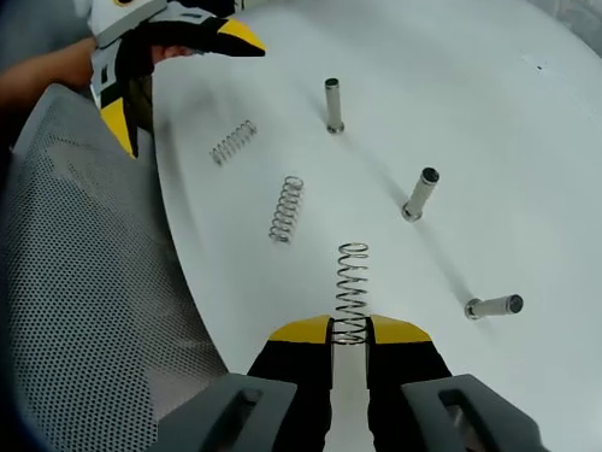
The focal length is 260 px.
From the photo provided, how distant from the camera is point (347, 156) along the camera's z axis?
0.720 ft

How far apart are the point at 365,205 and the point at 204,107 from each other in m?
0.238

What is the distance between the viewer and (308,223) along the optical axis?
0.668ft

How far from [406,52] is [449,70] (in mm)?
66

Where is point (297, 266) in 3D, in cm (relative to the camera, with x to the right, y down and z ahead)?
(-0.3, 3.1, 19.3)

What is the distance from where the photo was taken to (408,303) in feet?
0.549

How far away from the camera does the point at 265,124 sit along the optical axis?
25.2cm

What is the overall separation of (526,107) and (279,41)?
14.71 inches

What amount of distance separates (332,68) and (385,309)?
276mm

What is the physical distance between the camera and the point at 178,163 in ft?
0.844

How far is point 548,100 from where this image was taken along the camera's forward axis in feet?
0.665

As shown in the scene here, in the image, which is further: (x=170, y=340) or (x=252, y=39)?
(x=170, y=340)

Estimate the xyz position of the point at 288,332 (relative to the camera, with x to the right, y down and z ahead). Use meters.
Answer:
(-0.006, 0.043, 0.097)

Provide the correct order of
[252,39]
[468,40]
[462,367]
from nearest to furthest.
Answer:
[462,367] → [252,39] → [468,40]

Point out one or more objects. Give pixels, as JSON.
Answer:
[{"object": "spring", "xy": [353, 279]}]

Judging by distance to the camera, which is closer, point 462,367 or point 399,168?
point 462,367

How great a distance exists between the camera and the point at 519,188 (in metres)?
0.175

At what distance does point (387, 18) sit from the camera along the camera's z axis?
313mm
